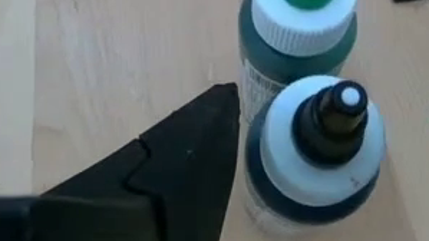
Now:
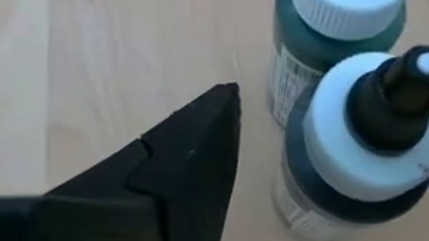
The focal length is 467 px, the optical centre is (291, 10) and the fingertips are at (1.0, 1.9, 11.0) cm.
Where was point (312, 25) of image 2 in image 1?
[269, 42]
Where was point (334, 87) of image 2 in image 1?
[282, 103]
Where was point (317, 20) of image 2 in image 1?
[273, 39]
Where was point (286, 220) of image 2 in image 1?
[252, 216]
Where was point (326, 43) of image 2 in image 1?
[283, 58]
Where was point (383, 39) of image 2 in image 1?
[335, 54]
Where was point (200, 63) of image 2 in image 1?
[178, 68]
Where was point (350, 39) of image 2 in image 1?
[303, 55]
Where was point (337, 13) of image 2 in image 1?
[290, 34]
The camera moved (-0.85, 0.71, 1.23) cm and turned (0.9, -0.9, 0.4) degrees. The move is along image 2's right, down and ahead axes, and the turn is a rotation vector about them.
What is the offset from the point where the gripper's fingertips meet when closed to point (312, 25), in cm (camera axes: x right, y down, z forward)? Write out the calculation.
Match in image 1: (269, 42)
Lens distortion: small
Without the rotation = (269, 42) rotated by (-0.9, 0.9, -0.4) degrees = (277, 49)
Parallax in x = 277 - 312 = -35 px
Pixels from centre = 277 - 291 = -14 px
Depth = (focal length * move right - pixels from centre * move ahead) / parallax = (467 * (-0.85) - (-14) * 1.23) / (-35) = (-396.95 - (-17.22)) / (-35) = -379.73 / (-35) = 10.8 cm
Right of the camera = (x - centre x) * depth / focal length = (312 - 291) * 10.8 / 467 = 0.5 cm
Down from the camera = (y - centre y) * depth / focal length = (25 - 10) * 10.8 / 467 = 0.3 cm
Offset = (right, down, depth) - fingertips = (0.5, 0.3, 10.8) - (1.0, 1.9, 11.0) = (-0.5, -1.6, -0.2) cm
Between the fingers? maybe
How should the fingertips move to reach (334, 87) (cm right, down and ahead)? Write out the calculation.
Match in image 1: (282, 103)
Lens distortion: small
Without the rotation = (282, 103) rotated by (-0.9, 0.9, -0.4) degrees = (290, 111)
Parallax in x = 290 - 334 = -44 px
Pixels from centre = 290 - 291 = -1 px
Depth = (focal length * move right - pixels from centre * move ahead) / parallax = (467 * (-0.85) - (-1) * 1.23) / (-44) = (-396.95 - (-1.23)) / (-44) = -395.72 / (-44) = 9.0 cm
Right of the camera = (x - centre x) * depth / focal length = (334 - 291) * 9.0 / 467 = 0.8 cm
Down from the camera = (y - centre y) * depth / focal length = (87 - 10) * 9.0 / 467 = 1.5 cm
Offset = (right, down, depth) - fingertips = (0.8, 1.5, 9.0) - (1.0, 1.9, 11.0) = (-0.2, -0.4, -2.0) cm
Between the fingers? maybe
